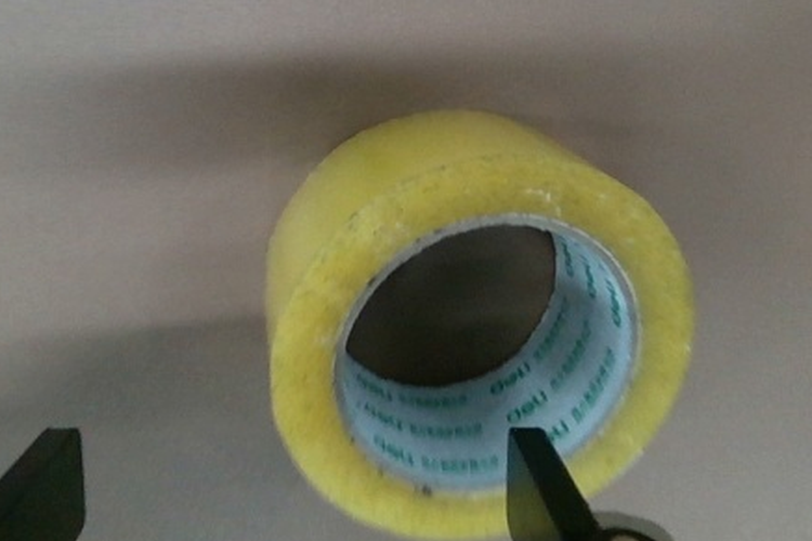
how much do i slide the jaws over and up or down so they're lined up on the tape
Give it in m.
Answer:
right: 0.05 m, then up: 0.02 m
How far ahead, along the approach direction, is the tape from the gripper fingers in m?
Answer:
0.06 m
